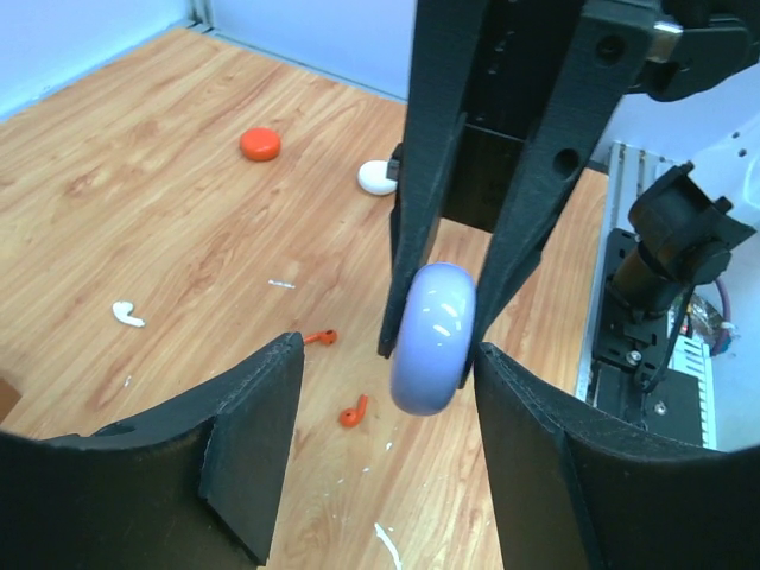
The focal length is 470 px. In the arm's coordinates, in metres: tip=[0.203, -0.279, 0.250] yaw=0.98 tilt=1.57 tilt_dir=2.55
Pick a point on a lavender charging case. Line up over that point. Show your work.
Lavender charging case: at (431, 350)
Going straight down, the gripper lands at: (385, 346)
Gap right in the picture ≈ 0.013 m
Gap up in the picture ≈ -0.007 m
Picture right, in the arm's axes = (cos(yaw), sin(yaw)) = (cos(0.98), sin(0.98)) = (0.557, 0.830)
Picture up, in the arm's axes = (-sin(yaw), cos(yaw)) = (-0.830, 0.557)
Move = gap right × picture right + gap up × picture up = 0.013 × (0.557, 0.830) + (-0.007) × (-0.830, 0.557) = (0.013, 0.007) m
Target = tip + move = (0.203, -0.279) + (0.013, 0.007) = (0.216, -0.272) m
Length of the move = √(0.013² + 0.007²) = 0.015 m
Lined up before moving (within 0.02 m)? 0.015 < 0.02, so yes
